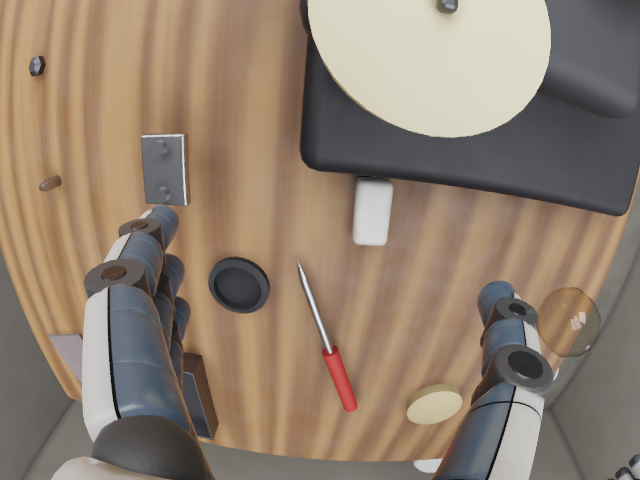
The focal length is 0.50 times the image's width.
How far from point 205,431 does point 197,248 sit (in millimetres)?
271

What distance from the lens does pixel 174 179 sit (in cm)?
19.6

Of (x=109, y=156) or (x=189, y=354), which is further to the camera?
(x=189, y=354)

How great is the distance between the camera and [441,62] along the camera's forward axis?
10.2 cm

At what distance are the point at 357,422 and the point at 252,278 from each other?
23.7cm

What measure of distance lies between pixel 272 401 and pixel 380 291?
0.646 ft

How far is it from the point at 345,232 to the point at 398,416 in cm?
25.7

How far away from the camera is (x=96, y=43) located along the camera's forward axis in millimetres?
191

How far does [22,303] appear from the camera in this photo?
32.2cm

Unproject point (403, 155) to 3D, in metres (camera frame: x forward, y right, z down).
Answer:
(0.191, 0.052, -0.053)

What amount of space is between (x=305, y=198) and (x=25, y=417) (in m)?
1.845

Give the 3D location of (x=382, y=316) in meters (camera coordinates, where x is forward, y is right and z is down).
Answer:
(0.284, 0.057, 0.070)

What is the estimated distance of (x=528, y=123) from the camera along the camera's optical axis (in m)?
0.174

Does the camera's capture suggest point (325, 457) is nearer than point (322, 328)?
No

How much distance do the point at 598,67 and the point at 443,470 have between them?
19.6cm

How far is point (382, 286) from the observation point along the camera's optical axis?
271mm

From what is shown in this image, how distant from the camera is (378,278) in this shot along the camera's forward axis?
0.268m

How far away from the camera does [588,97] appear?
0.122 m

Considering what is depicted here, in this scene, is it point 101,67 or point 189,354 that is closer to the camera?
point 101,67

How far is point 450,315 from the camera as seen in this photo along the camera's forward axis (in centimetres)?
28.1

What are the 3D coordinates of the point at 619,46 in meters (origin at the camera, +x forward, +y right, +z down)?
(0.099, 0.168, -0.109)

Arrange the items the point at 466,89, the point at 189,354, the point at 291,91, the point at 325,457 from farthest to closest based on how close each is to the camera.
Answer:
the point at 325,457
the point at 189,354
the point at 291,91
the point at 466,89

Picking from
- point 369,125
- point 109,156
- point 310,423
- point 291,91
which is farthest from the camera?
point 310,423
